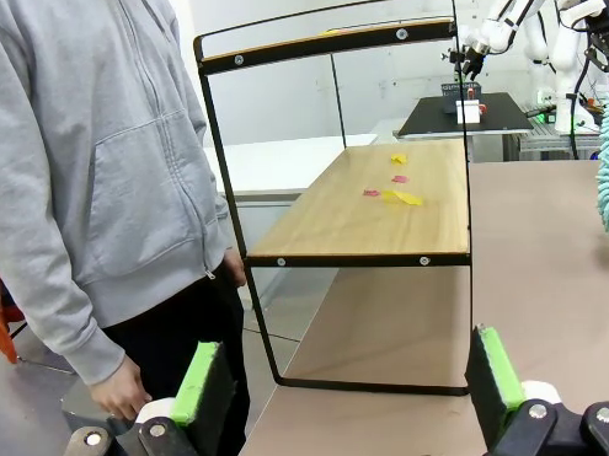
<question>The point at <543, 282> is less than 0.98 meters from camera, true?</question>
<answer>yep</answer>
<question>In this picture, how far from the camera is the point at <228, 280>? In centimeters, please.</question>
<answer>80.4 centimeters</answer>
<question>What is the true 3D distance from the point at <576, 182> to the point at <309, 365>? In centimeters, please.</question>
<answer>72.6 centimeters</answer>
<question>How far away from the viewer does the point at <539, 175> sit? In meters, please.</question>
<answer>0.908 meters</answer>
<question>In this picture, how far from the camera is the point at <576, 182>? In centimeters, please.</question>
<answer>83.9 centimeters</answer>
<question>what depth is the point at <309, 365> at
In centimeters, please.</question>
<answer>48.6 centimeters</answer>
